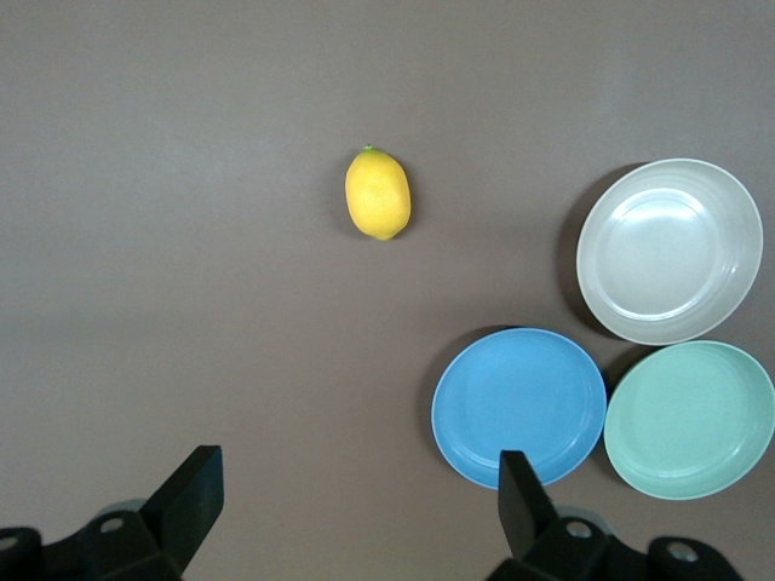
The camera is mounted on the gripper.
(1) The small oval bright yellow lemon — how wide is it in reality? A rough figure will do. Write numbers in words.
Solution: Six centimetres
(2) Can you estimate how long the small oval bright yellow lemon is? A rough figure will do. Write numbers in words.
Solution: Nine centimetres
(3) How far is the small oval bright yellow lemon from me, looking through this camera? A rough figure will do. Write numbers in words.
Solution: Forty-four centimetres
